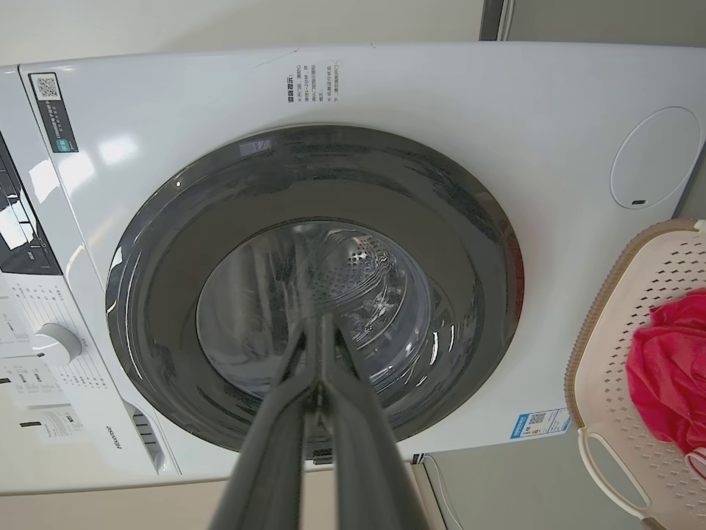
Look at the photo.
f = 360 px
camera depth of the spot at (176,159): 13.4 in
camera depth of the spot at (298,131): 12.3 in
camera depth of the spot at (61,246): 14.6 in
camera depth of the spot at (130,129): 12.6 in
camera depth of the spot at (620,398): 18.9 in
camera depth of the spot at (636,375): 17.9 in
